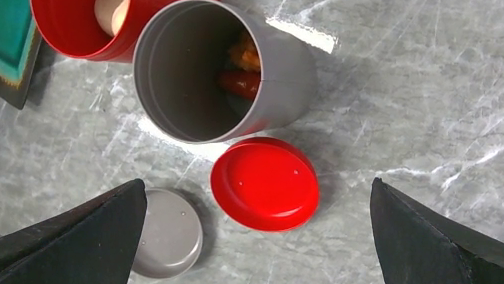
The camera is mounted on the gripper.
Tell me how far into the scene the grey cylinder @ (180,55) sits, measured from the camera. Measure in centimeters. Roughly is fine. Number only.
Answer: 35
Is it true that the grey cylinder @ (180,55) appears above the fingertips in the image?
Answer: yes
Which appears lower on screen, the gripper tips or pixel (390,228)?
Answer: pixel (390,228)
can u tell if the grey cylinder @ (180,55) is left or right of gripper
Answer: left
